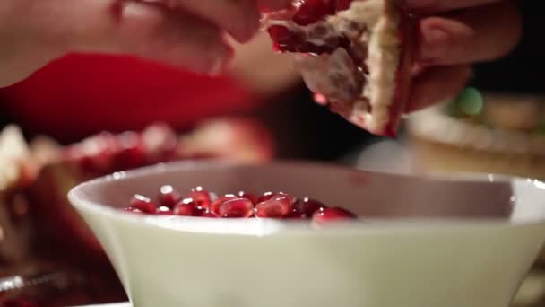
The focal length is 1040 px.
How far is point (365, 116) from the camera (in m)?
0.315
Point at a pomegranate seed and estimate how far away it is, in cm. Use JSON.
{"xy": [333, 214], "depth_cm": 26.5}
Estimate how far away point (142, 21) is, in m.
0.289
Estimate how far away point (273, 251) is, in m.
0.238
